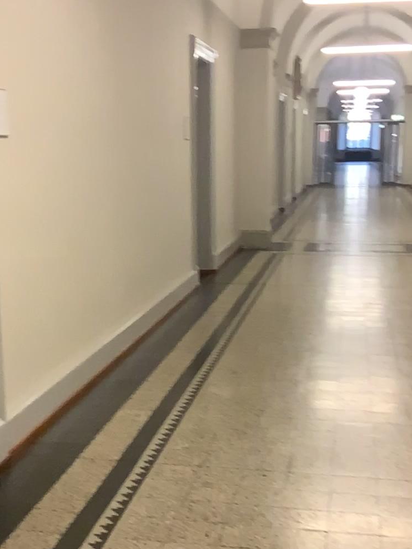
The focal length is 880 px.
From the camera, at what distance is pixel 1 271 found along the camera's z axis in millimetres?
4140

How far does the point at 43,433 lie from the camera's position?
14.9 ft

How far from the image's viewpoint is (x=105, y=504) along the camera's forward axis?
364cm

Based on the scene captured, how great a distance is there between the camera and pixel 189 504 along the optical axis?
366cm
